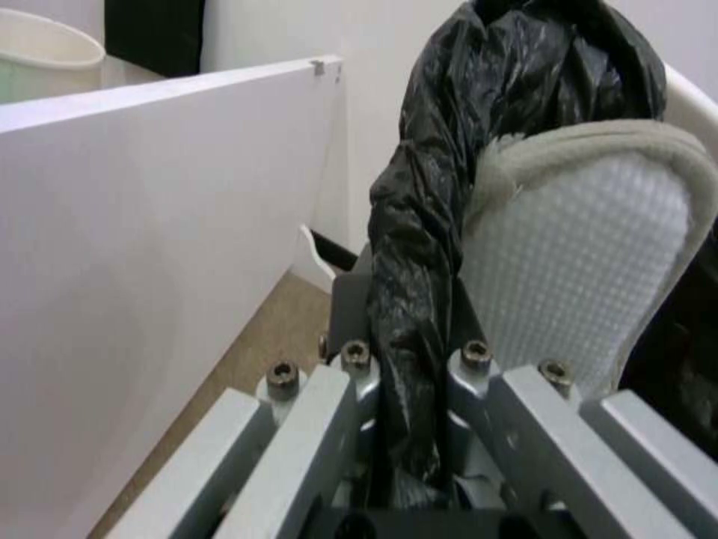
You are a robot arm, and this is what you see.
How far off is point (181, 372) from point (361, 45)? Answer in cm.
Close to 67.3 cm.

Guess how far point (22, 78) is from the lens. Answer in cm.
It's 69.1 cm away.

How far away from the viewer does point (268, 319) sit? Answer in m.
Around 0.816 m.

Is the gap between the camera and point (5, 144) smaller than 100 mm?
No.

